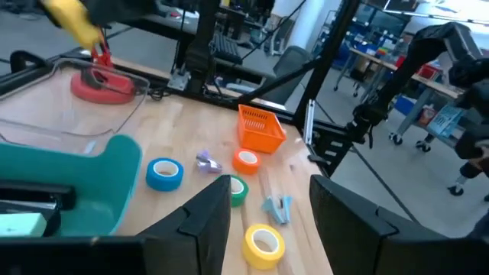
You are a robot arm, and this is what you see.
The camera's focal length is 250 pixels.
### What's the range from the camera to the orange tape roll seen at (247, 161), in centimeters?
I'd say 53.3 cm.

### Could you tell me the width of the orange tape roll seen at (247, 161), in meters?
About 0.057 m, judging by the image.

